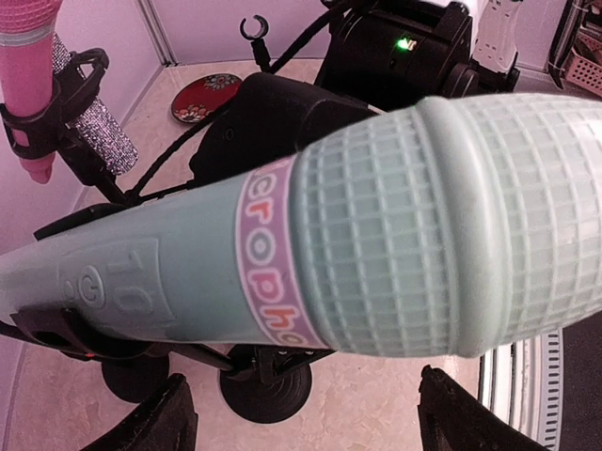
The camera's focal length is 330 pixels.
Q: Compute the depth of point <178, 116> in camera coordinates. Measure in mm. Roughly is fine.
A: 614 mm
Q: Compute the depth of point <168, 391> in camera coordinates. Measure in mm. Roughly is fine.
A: 80 mm
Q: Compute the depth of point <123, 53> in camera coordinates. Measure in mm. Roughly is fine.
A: 631 mm
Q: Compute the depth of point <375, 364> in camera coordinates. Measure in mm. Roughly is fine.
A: 372 mm
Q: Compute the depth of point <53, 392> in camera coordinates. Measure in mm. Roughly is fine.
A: 378 mm
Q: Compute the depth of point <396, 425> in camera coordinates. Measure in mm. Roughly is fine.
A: 332 mm
